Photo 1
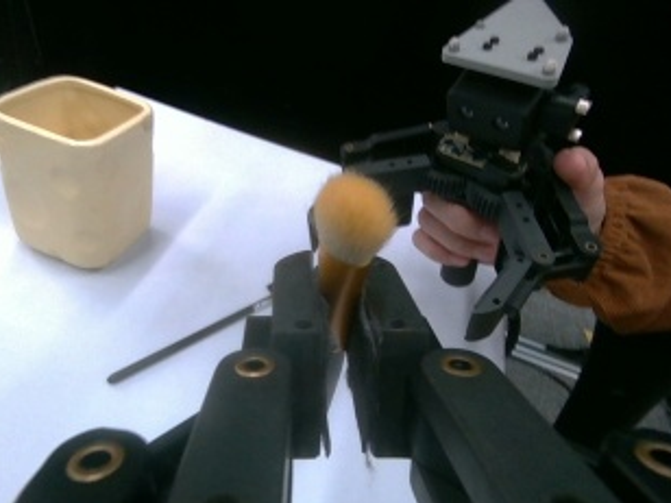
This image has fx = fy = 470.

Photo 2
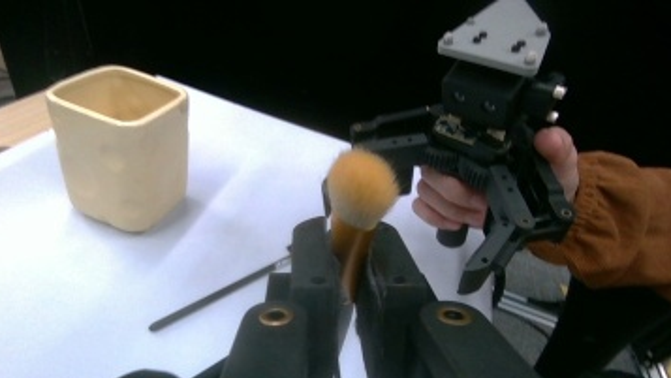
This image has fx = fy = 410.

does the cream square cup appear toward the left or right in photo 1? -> left
